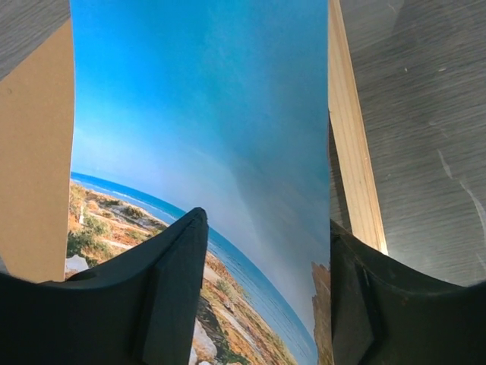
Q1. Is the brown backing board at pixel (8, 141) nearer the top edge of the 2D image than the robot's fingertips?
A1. yes

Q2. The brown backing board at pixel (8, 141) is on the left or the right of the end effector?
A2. left

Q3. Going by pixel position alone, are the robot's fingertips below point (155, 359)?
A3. no

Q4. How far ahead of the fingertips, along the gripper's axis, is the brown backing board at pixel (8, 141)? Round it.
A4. about 16 centimeters

